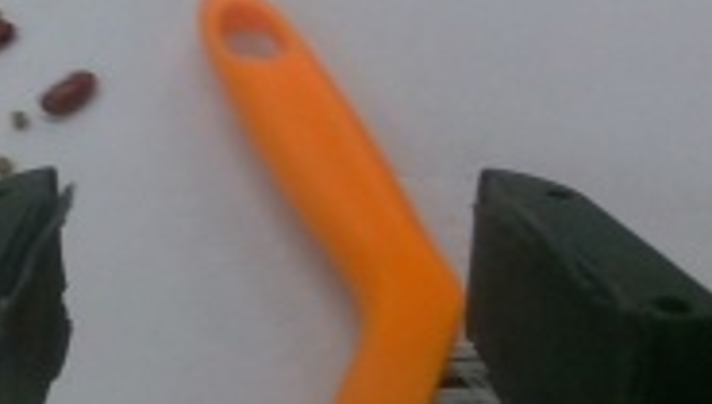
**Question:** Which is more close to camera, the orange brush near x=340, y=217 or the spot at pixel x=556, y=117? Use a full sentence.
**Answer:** When the orange brush near x=340, y=217 and the spot at pixel x=556, y=117 are compared by distance to the camera, the closer is the orange brush near x=340, y=217.

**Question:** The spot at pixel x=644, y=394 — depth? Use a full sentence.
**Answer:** Seen from the camera, the spot at pixel x=644, y=394 lies at a depth of 74 millimetres.

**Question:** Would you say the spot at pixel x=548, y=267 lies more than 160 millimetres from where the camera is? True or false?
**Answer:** false

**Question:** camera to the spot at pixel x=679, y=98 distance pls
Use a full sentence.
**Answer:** The z-distance from the camera to the spot at pixel x=679, y=98 is 217 millimetres.

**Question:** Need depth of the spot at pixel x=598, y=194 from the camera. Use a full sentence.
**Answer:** The distance between the lens and the spot at pixel x=598, y=194 is 198 millimetres.

